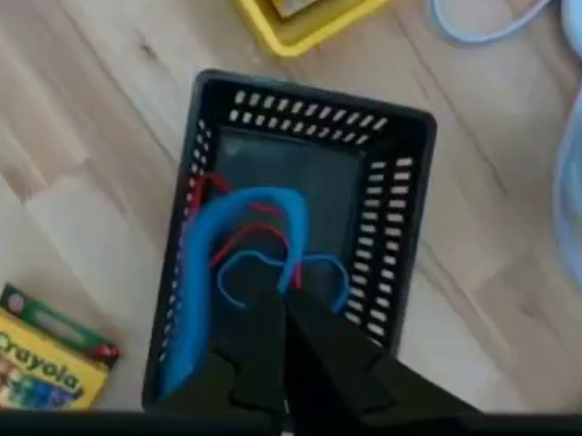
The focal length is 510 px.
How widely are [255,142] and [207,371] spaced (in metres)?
0.220

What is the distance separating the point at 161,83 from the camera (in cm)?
27.1

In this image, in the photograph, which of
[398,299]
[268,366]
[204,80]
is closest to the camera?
[268,366]

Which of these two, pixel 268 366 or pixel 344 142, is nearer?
pixel 268 366

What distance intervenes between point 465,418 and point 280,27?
9.72 inches

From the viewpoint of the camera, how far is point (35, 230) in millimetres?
258

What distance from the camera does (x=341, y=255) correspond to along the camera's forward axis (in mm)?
287

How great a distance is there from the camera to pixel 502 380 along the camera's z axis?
31.0 cm

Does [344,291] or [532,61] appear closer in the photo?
[344,291]

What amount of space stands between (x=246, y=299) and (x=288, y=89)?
11.5 centimetres

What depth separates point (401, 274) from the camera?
24.3 centimetres

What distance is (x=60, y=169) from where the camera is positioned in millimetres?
260

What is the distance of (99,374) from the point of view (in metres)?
0.255

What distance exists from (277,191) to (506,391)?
17.9 centimetres

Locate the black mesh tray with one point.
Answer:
(335,172)

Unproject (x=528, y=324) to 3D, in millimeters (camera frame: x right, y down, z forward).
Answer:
(137, 62, 313)

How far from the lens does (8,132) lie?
10.03 inches

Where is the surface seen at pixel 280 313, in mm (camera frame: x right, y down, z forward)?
(-2, 17, 90)
